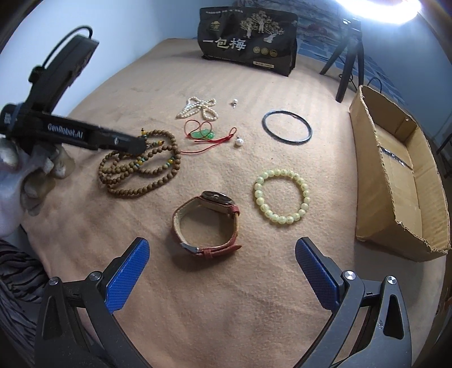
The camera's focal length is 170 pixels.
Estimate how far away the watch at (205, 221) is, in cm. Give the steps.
True span ≈ 5.8 cm
Endpoints: (204, 191), (208, 258)
Span in pixels = √((208 − 204)² + (258 − 191)²) = 67 px
Distance from the camera = focal length × true span / span in pixels = 170 × 5.8 / 67 = 14.7 cm
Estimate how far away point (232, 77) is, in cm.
28.7
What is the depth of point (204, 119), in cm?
22.9
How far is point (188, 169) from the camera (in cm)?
19.0
